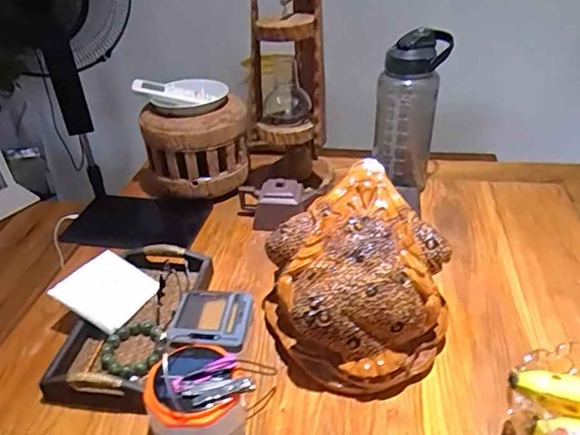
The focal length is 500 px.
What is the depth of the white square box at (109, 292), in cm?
75.1
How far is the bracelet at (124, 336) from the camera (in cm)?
68.4
